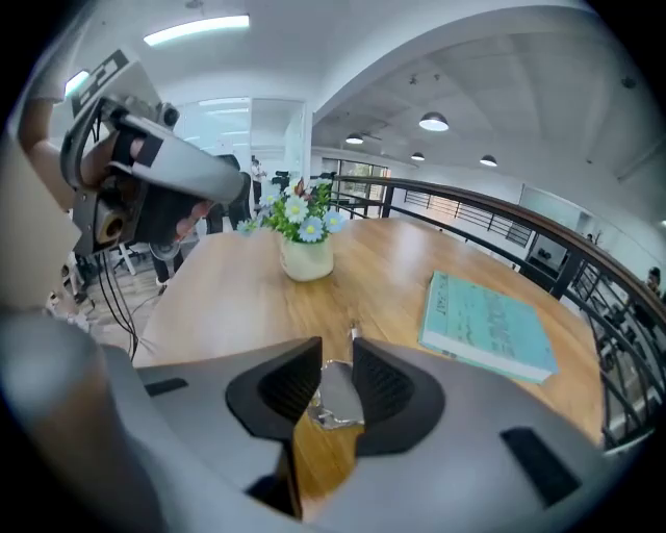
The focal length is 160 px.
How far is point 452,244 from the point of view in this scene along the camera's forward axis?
54.5 cm

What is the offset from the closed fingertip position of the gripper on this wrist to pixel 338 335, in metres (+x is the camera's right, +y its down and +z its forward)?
(0.010, 0.044, 0.092)

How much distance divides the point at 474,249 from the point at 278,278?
717 millimetres

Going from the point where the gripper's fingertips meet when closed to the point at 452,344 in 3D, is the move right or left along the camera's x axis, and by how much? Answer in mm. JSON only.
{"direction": "right", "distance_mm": 157}

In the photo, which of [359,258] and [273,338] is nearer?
[273,338]

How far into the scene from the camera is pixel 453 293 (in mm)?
235

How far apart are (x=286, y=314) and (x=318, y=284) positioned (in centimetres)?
8.8

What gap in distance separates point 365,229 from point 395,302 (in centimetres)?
39.5

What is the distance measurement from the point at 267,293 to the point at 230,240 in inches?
12.20

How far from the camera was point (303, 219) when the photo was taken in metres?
0.199

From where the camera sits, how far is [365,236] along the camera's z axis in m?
0.529

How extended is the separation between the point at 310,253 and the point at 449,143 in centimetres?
689.5

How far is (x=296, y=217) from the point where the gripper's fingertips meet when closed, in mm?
154

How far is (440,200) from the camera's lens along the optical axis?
5262 millimetres

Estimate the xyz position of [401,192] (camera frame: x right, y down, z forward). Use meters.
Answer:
(2.836, -3.119, 6.242)

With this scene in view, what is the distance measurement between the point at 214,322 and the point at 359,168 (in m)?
6.381

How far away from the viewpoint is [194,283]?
0.841 ft

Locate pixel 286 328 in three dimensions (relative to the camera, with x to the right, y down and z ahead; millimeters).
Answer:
(-69, 90, 202)

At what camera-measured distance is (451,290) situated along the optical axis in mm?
239

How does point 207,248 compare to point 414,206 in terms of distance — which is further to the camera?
point 414,206

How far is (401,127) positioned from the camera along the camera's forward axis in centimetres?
412.3

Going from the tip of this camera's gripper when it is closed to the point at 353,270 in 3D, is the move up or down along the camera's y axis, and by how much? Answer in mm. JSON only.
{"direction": "up", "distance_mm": 38}

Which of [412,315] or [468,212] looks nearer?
[412,315]

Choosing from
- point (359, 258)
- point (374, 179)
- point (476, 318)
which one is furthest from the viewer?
point (374, 179)

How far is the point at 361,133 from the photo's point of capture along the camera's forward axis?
14.008 feet

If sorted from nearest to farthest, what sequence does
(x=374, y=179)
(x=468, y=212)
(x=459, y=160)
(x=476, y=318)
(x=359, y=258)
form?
(x=476, y=318) → (x=359, y=258) → (x=374, y=179) → (x=459, y=160) → (x=468, y=212)

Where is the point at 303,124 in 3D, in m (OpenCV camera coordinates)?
(-0.581, -2.438, 2.188)
